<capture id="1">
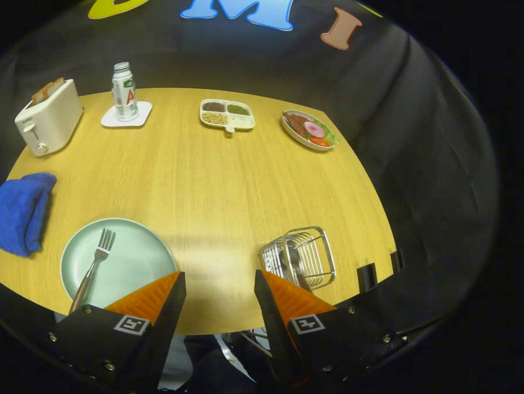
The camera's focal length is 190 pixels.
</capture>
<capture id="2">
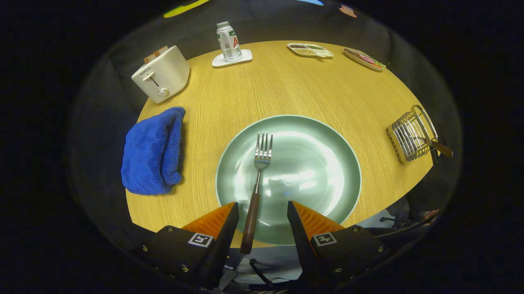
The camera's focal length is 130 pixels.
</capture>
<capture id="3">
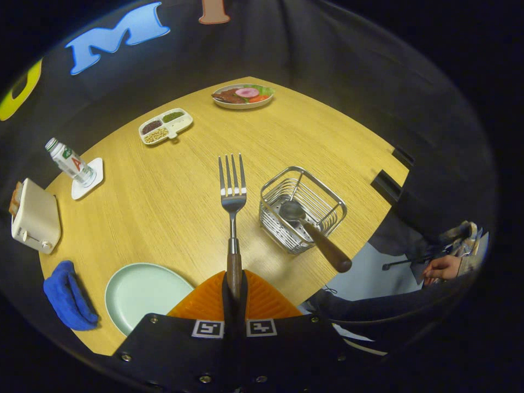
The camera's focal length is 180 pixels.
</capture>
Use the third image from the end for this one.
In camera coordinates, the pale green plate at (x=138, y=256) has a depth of 22 cm.
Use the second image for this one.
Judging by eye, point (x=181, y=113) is 20 cm from the camera.
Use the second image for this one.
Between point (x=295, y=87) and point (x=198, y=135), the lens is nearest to point (x=198, y=135).
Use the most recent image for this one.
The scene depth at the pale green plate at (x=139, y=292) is 19 cm.
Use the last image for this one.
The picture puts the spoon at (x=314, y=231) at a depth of 16 cm.
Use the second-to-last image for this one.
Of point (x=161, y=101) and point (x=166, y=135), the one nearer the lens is point (x=166, y=135).
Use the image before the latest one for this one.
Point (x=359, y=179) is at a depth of 15 cm.
